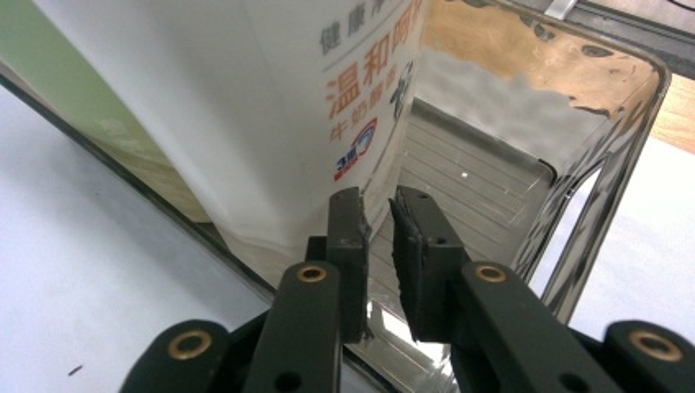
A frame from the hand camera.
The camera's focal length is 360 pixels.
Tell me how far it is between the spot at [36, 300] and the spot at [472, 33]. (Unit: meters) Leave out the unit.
0.246
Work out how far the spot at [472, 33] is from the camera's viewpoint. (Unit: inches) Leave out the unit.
6.7
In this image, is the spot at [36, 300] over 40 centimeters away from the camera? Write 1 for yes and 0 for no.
0
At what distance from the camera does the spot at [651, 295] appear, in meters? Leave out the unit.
0.165
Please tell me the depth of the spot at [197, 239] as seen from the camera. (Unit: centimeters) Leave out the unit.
18.1
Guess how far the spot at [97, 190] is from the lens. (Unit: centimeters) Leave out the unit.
19.9
